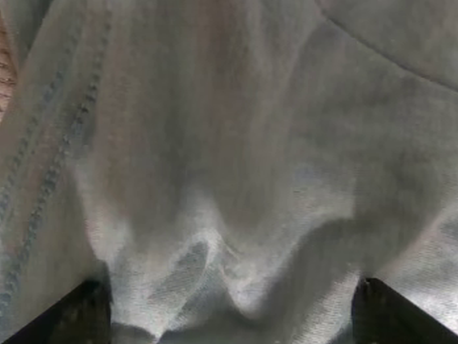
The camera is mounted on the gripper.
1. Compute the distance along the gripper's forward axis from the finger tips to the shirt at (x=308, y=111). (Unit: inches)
0.5 in
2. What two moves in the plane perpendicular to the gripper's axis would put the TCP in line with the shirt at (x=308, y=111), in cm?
right by 1.7 cm and up by 4.0 cm
